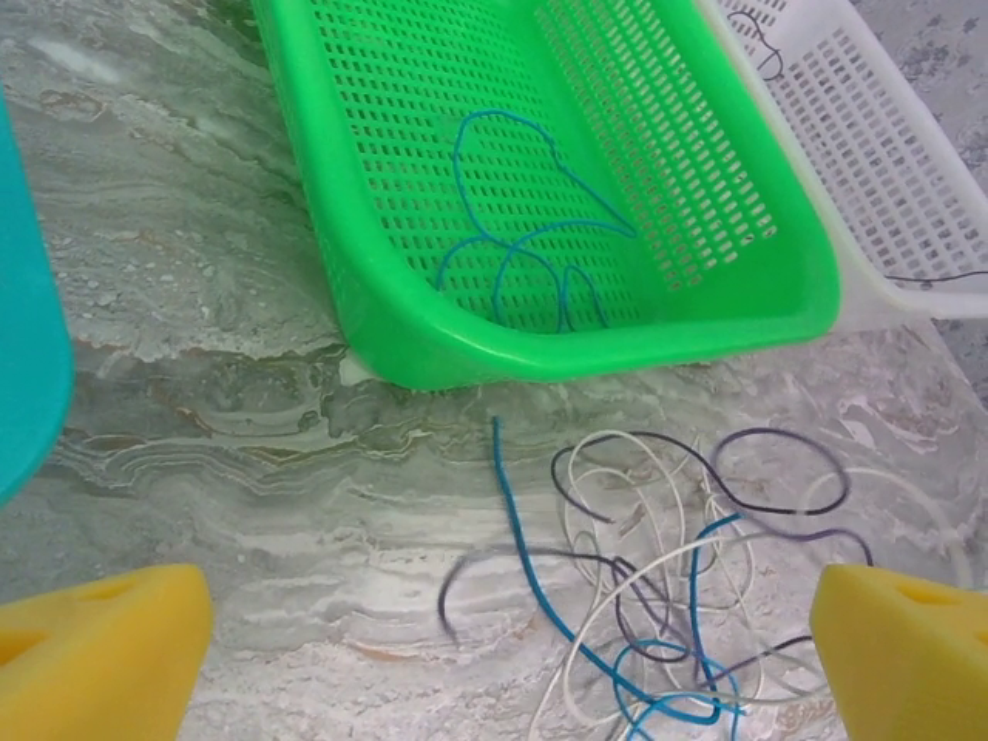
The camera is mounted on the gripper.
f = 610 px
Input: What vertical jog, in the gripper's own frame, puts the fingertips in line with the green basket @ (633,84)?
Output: Move the gripper 7.1 cm up.
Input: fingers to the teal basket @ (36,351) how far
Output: I estimate 9.4 cm.
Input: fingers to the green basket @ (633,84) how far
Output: I estimate 36.4 cm.
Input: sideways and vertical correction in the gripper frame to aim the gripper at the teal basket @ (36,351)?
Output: Go 8.4 cm left and 2.9 cm up.
